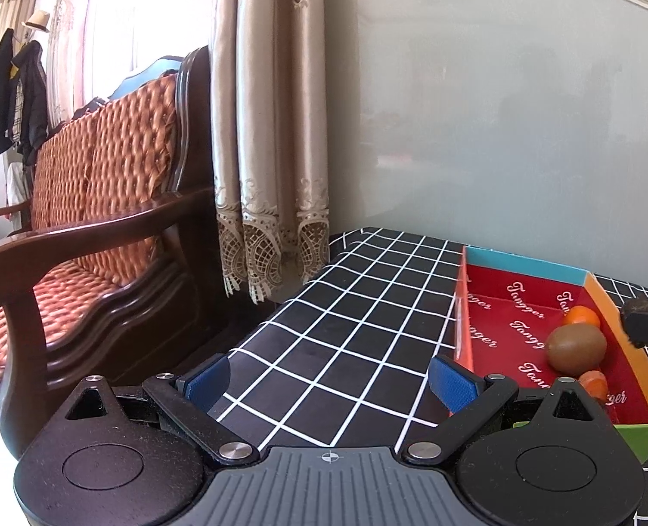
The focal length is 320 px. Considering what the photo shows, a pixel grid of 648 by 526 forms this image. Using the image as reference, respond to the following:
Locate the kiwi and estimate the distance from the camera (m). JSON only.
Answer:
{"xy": [576, 348], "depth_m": 0.199}

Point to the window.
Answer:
[116,48]

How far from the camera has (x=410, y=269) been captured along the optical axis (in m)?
0.415

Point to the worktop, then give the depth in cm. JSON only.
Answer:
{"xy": [352, 327], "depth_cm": 30.1}

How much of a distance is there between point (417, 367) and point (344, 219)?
0.433m

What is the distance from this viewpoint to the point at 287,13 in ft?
1.450

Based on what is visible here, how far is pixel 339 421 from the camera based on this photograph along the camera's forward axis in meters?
0.202

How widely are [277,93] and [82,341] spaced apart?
0.561 meters

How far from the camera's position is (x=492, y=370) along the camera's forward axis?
9.22 inches

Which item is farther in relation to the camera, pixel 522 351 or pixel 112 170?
pixel 112 170

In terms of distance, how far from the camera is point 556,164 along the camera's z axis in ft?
1.359

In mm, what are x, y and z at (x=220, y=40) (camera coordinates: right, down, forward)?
(-179, -386, 437)

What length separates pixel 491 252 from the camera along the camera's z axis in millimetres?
327

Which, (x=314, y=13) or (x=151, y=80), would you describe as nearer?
(x=314, y=13)

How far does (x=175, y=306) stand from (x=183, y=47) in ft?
2.604

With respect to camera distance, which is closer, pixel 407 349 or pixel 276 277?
pixel 407 349

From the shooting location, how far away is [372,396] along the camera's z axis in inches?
8.74

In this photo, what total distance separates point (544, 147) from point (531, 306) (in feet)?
0.951

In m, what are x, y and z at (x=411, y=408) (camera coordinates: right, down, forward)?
(0.063, 0.104, 0.208)

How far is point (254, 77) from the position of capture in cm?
45.2
